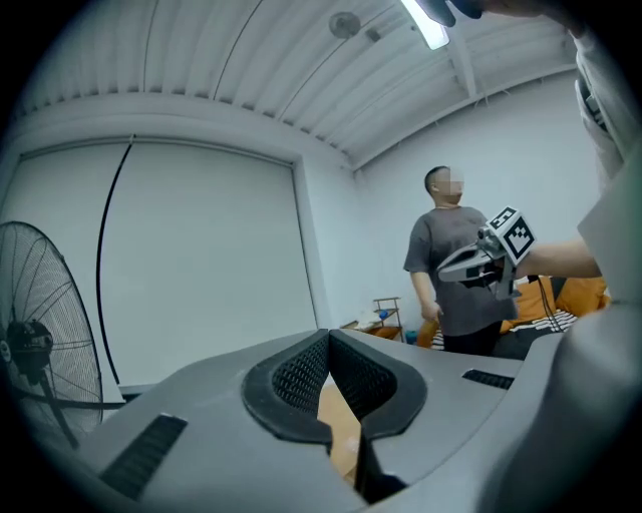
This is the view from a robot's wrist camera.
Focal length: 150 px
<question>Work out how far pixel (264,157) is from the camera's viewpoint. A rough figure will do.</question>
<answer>Roughly 1.4 metres.</answer>
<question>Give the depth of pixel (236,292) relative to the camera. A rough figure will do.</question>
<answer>Roughly 1.1 metres.</answer>
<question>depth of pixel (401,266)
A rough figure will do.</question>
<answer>Roughly 1.8 metres.</answer>
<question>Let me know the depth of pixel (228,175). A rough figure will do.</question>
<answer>Roughly 1.2 metres.</answer>
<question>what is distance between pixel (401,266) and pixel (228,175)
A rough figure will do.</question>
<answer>Roughly 2.2 metres.</answer>
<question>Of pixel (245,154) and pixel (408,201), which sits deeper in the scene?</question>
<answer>Pixel (408,201).</answer>
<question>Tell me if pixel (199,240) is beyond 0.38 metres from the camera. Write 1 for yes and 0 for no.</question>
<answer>1</answer>
